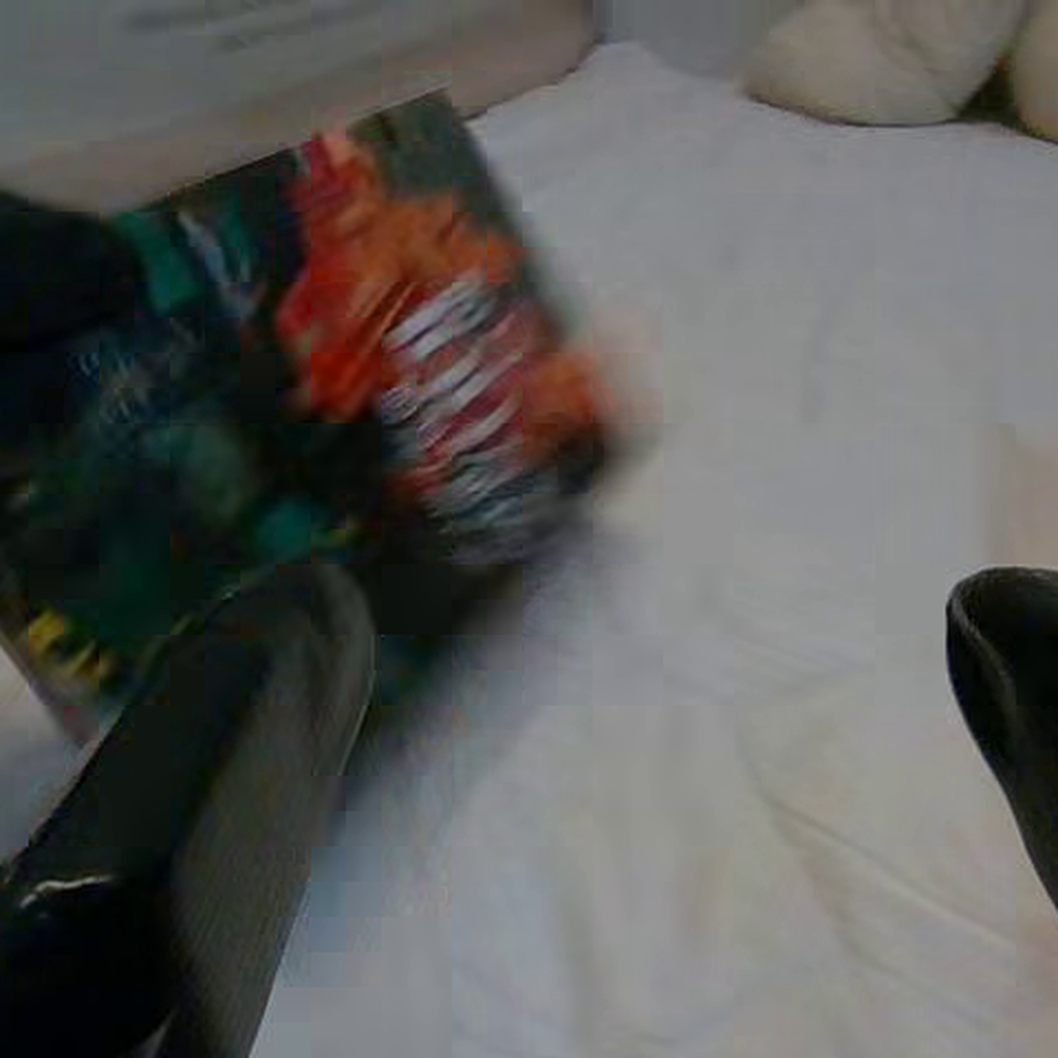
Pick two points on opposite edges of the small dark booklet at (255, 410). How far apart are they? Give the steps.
Real size ≈ 12.6 cm
Endpoints: (144, 266), (440, 647)
Size in the image = √((440 − 144)² + (647 − 266)²) = 482 px
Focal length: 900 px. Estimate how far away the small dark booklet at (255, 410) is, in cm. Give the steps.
Distance from the camera = focal length × real size / size in the image = 900 × 12.6 / 482 = 23.5 cm
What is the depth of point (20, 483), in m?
0.179
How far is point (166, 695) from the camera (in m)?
0.071
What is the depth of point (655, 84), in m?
0.997
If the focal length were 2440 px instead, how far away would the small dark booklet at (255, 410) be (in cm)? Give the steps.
Distance from the camera = focal length × real size / size in the image = 2440 × 12.6 / 482 = 63.8 cm
